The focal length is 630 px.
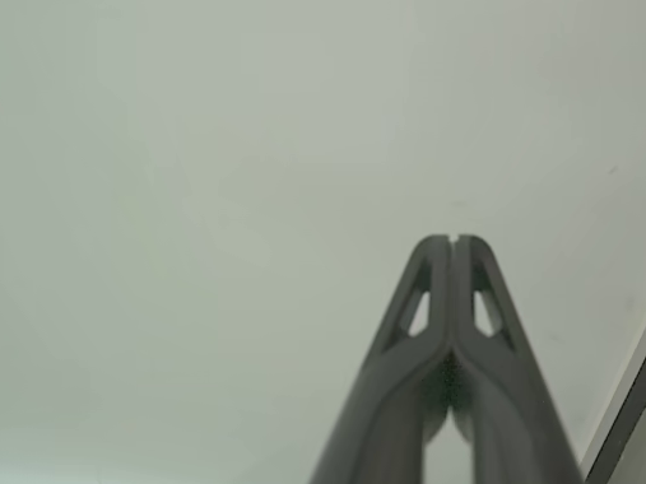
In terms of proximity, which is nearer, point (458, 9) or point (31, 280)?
point (458, 9)

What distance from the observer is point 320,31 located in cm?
65.8

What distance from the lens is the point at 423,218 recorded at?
2.542ft

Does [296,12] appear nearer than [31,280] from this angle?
Yes

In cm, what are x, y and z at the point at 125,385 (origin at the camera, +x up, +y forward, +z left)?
(-20.6, 99.4, 28.0)

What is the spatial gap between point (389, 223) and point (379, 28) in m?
0.24

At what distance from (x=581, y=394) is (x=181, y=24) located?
752 millimetres

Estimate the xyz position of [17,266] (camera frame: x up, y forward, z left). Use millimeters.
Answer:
(-29, 882, 379)

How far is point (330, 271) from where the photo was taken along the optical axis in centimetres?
83.8

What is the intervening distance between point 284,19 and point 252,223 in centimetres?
25.8

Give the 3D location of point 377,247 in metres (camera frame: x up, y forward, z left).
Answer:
(-0.006, 0.808, -0.069)

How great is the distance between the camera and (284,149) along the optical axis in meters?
0.74

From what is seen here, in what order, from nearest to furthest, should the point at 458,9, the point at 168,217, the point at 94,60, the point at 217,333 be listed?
1. the point at 458,9
2. the point at 94,60
3. the point at 168,217
4. the point at 217,333

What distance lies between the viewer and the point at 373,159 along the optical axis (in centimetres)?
73.7

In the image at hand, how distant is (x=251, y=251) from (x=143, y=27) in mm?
292

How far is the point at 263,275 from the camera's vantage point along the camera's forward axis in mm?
852

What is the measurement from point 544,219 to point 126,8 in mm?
522

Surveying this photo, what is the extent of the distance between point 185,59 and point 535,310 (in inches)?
21.30

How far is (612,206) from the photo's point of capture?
732 mm

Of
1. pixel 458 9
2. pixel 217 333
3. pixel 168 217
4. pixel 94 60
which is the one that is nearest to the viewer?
pixel 458 9

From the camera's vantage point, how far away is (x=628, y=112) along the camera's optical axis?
66.1 centimetres

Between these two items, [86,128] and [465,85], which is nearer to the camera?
[465,85]

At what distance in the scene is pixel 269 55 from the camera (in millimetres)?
681
